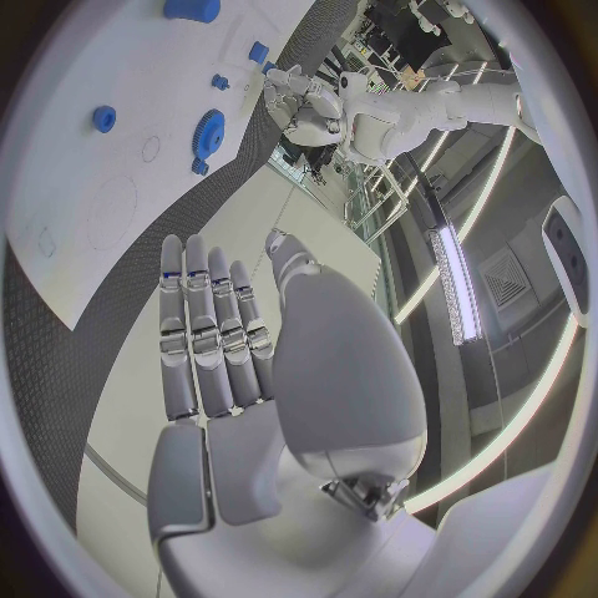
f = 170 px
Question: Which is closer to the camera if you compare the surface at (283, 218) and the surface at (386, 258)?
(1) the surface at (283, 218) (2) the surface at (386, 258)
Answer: 1

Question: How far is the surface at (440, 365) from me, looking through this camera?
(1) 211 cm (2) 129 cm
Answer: 2

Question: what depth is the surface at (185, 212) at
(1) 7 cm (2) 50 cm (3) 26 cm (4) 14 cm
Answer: 3

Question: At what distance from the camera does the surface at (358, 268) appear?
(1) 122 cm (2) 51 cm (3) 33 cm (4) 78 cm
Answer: 1

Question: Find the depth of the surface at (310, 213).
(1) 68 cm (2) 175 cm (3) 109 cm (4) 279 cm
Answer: 3

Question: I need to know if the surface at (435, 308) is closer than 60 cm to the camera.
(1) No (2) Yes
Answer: 1

